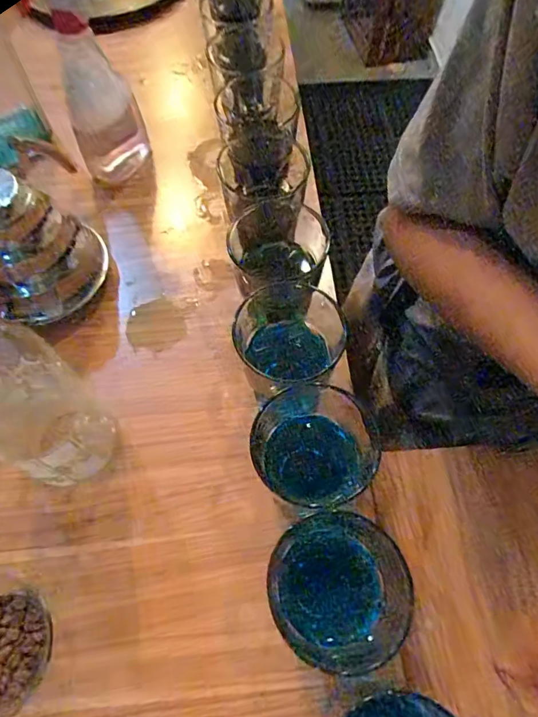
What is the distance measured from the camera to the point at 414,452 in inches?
18.43

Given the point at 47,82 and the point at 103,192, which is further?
the point at 47,82

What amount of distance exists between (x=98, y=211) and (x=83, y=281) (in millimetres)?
137

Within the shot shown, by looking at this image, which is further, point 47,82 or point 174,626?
point 47,82

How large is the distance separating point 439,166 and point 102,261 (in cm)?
37.3

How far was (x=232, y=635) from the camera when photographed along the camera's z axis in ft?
1.231

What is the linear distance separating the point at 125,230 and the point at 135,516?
0.342 m

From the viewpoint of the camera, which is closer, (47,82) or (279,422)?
(279,422)

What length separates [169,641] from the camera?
374 mm

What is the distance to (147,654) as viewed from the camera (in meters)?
0.371

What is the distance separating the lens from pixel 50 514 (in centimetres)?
42.0

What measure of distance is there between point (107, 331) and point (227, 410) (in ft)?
0.527

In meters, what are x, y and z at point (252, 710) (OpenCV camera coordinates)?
(-0.013, 0.272, 0.354)

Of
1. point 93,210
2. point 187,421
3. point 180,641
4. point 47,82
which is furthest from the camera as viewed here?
point 47,82

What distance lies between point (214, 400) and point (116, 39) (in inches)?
25.28

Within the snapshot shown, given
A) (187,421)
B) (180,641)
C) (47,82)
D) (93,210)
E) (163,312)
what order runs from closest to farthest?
1. (180,641)
2. (187,421)
3. (163,312)
4. (93,210)
5. (47,82)

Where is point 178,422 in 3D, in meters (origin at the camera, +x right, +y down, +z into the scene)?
(-0.089, 0.063, 0.455)

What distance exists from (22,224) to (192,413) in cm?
24.4

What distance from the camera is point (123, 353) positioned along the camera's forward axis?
0.492 m

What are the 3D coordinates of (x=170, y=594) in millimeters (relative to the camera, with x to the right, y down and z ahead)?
(-84, 201, 390)

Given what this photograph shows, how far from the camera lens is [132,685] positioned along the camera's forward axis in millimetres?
361

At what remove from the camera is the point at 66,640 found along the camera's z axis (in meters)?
0.374

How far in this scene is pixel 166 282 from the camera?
536mm
